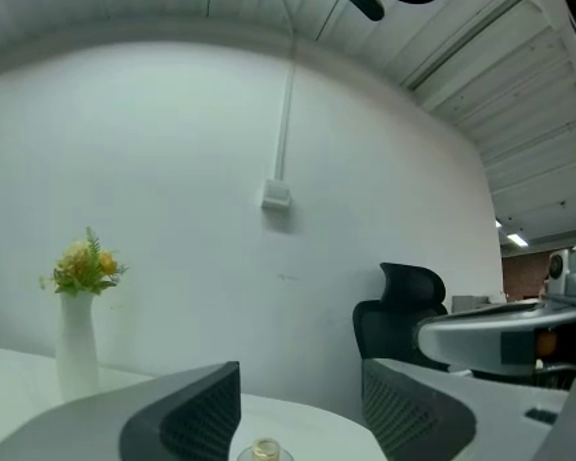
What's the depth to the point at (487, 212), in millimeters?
About 1089 millimeters.
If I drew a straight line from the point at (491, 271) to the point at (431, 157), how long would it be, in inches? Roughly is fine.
About 34 inches.
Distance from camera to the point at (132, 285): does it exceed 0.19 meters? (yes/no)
Yes.
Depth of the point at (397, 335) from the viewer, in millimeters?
About 525 millimeters.
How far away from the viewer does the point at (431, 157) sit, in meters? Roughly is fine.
About 0.96 meters.
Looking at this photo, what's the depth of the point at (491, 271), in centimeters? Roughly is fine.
About 93 centimeters.
